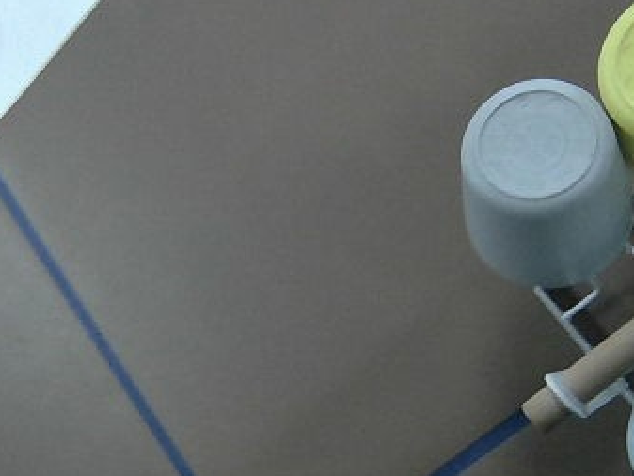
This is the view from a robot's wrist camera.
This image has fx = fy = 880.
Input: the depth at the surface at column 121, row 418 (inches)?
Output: Approx. 24 inches
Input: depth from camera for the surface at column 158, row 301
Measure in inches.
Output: Approx. 23 inches
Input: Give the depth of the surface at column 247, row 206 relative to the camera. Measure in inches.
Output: Approx. 23 inches
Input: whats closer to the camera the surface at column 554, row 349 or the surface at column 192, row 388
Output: The surface at column 554, row 349
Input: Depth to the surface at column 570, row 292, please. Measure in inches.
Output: Approx. 19 inches
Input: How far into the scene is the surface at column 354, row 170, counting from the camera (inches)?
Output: Approx. 21 inches
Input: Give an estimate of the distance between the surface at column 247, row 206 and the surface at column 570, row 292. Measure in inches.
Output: Approx. 8 inches
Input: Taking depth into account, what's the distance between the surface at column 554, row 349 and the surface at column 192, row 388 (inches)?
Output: Approx. 9 inches
